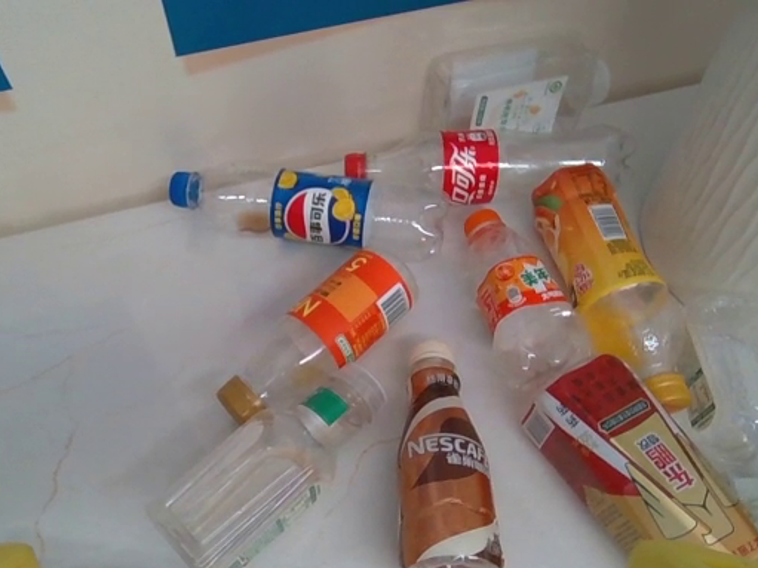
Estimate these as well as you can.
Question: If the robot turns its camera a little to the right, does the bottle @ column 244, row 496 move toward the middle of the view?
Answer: no

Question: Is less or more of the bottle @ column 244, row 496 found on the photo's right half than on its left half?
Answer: less

